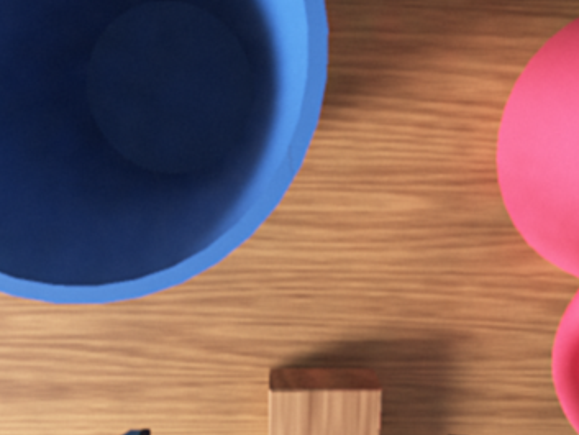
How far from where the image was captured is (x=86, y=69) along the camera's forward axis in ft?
0.627

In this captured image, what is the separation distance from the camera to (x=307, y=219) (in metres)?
0.203

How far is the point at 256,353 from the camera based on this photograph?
209 millimetres

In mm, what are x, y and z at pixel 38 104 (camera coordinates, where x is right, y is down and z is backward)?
(-63, -28, -162)

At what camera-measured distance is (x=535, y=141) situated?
17.2cm

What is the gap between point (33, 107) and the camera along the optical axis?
16.0cm

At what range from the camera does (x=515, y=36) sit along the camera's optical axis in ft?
0.646

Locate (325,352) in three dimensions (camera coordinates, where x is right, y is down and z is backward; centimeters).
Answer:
(1.2, 4.6, -20.9)

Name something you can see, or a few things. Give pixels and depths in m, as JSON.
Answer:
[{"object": "block", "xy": [325, 424], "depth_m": 0.193}, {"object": "cup", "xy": [58, 73], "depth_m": 0.174}]

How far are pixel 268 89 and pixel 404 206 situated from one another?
0.072m

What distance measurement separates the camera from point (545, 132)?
166 millimetres

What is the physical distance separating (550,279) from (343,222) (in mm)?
73

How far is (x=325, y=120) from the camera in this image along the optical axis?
0.654 ft
